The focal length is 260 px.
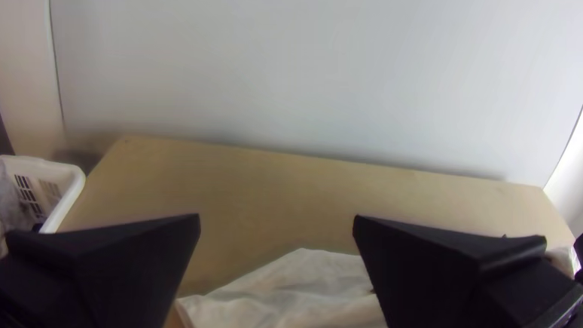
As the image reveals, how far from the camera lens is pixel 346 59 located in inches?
19.58

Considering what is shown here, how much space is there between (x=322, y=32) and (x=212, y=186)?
357 mm

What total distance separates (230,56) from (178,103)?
6.78 inches

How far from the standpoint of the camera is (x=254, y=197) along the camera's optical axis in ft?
1.299

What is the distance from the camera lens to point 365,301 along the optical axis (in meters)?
0.252

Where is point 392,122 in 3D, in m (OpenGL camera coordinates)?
(0.242, 0.097, -0.581)

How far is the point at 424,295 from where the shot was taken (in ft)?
0.197

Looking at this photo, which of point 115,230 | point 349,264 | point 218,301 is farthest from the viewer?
point 349,264

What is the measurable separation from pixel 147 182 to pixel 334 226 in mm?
304

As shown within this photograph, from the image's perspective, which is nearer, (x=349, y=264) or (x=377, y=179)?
(x=349, y=264)

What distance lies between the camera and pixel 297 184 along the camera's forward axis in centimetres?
43.6

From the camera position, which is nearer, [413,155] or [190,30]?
[190,30]

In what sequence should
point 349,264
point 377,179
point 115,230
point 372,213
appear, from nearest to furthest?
point 115,230, point 349,264, point 372,213, point 377,179

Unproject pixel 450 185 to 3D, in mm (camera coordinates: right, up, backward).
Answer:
(354, -51, -498)

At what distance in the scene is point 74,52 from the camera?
46.0 centimetres

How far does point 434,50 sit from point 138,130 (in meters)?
0.753

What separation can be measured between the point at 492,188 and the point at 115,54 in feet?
3.249

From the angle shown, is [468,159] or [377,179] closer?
[377,179]

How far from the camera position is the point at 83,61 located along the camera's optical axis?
0.478 m

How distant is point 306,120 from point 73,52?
2.139ft

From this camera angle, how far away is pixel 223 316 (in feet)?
0.770

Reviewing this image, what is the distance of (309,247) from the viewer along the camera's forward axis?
0.333 metres

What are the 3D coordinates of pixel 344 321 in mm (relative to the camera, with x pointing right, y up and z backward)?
(59, -170, -240)
